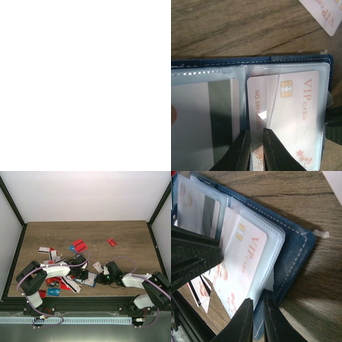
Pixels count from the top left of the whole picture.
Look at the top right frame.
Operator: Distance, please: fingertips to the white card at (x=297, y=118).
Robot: Approx. 1.3 inches
